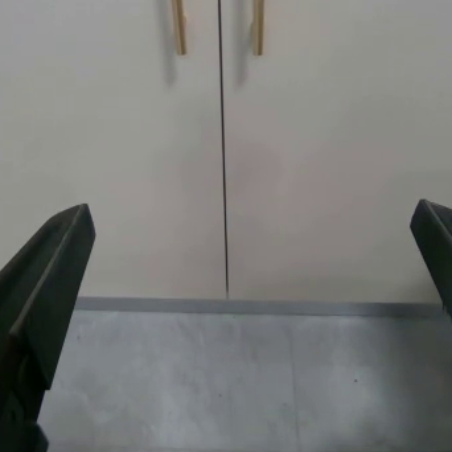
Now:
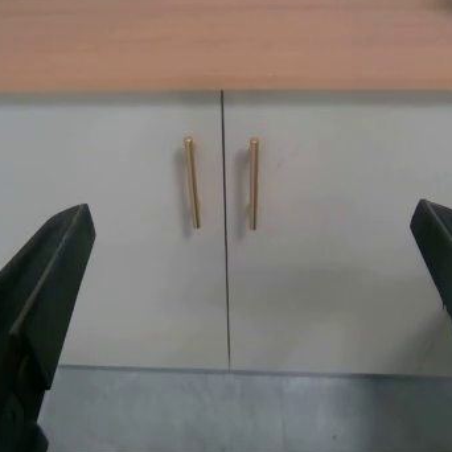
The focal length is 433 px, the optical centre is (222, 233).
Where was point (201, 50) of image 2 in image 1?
out of view
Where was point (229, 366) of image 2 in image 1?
[227, 296]
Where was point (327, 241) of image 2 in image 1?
[354, 87]
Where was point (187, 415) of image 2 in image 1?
[177, 360]
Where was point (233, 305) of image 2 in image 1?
[231, 200]
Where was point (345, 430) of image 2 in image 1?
[367, 376]
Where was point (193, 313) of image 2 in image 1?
[182, 213]
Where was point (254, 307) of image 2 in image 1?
[258, 202]
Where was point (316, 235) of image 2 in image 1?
[340, 79]
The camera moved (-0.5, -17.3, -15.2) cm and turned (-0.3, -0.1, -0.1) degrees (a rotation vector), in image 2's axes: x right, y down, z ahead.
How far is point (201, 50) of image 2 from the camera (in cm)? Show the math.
Match in image 1: out of view, so can't triangulate
Estimated depth ~ 49.7 cm
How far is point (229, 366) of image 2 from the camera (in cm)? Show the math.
Match in image 1: (227, 296)
Lens distortion: small
Without the rotation = (227, 296) rotated by (0.3, 0.1, 0.1) degrees = (228, 294)
Disparity in y = 294 - 366 = -72 px
Pixels from centre = 294 - 233 = 61 px
Depth = (focal length * move down - pixels from centre * move ahead) / disparity = (433 * (-17.3) - 61 * (-15.2)) / (-72) = (-7490.9 - (-927.2)) / (-72) = -6563.7 / (-72) = 91.2 cm
